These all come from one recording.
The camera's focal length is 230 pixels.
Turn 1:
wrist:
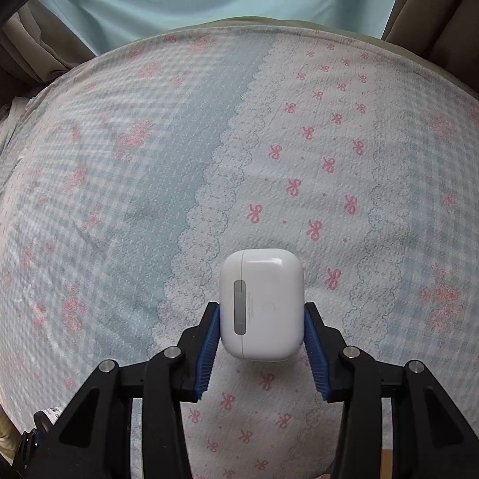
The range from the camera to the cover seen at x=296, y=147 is 18.5 centimeters.
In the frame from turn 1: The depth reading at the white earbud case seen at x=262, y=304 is 10.2 centimeters.
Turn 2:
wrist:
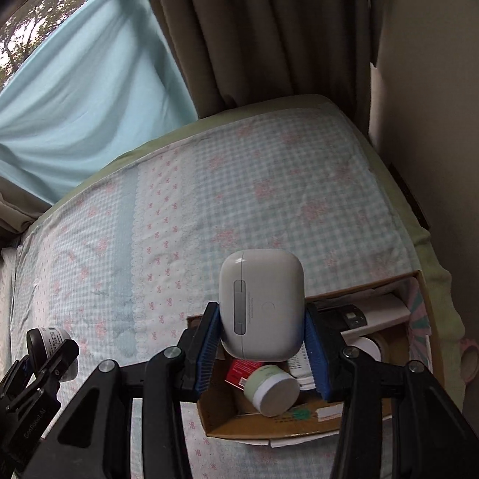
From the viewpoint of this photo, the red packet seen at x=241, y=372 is 29.3 centimeters away.
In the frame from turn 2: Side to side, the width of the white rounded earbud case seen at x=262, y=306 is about 4.1 centimeters.
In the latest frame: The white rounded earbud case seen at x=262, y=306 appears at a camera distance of 10.2 centimeters.
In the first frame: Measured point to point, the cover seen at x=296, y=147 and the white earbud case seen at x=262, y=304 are 14.7 centimeters apart.
